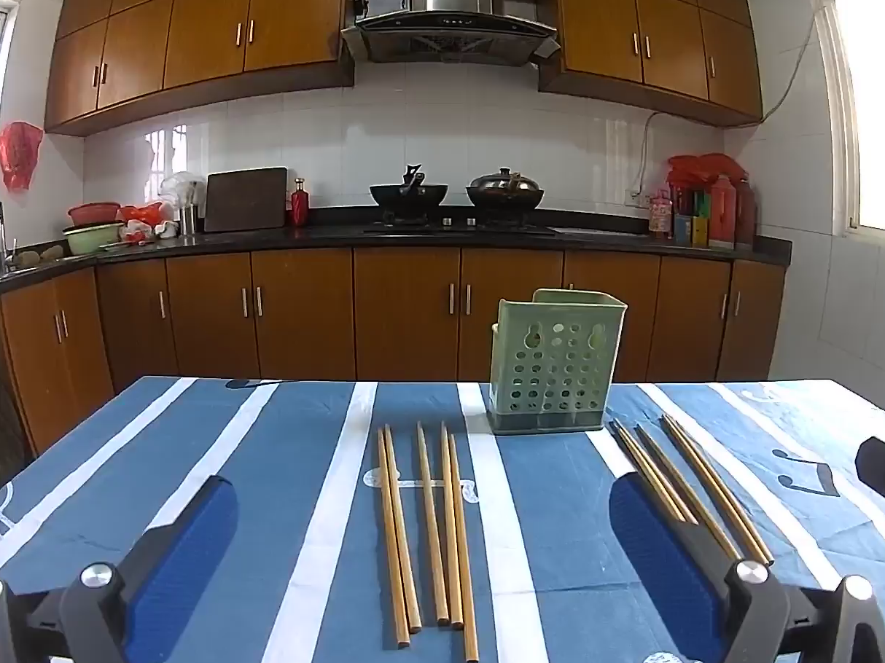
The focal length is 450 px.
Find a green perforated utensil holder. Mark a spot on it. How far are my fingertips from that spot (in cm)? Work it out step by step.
Where the fingertips would meet: at (425, 473), depth ~ 13.1 cm
Green perforated utensil holder: at (555, 345), depth ~ 44.6 cm
Ahead = object depth - fingertip depth = 44.6 - 13.1 = 31.5 cm
Right of the fingertips ~ 13.2 cm
Down from the fingertips ~ -4.6 cm
Total distance = sqrt(ahead**2 + right**2 + down**2) = sqrt(31.5**2 + 13.2**2 + (-4.6)**2) = 34.5 cm
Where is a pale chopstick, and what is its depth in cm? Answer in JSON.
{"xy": [426, 467], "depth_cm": 40.7}
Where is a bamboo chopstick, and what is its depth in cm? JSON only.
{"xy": [385, 484], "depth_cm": 38.1}
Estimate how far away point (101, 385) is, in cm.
161.4
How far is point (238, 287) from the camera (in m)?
1.588
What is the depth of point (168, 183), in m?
1.911
